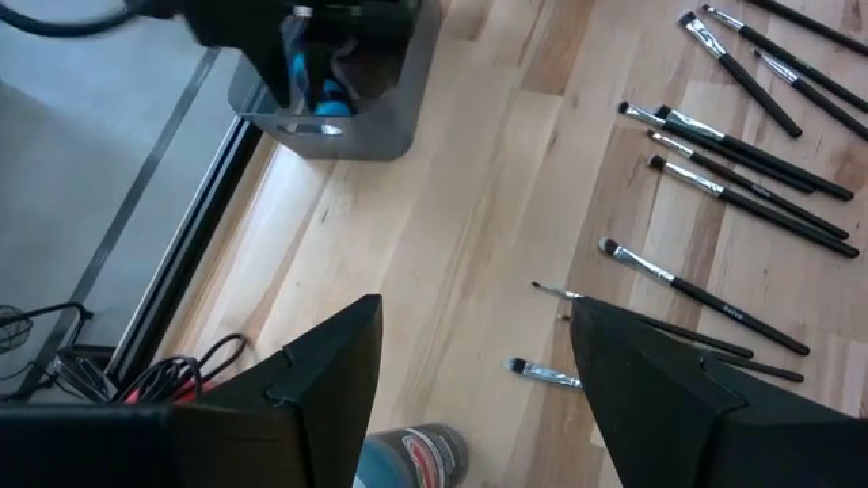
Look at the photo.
Need to know: does aligning with the grey bin seen at column 369, row 136 require a leftward move of the jaws?

Yes.

would 60 cm of forward travel leave the gripper short of the grey bin seen at column 369, row 136

No.

wrist cam: the grey bin seen at column 369, row 136 above or below the jaws' center line, how far
I need it in centimeters. A rough figure will do.

Up: 2 cm.

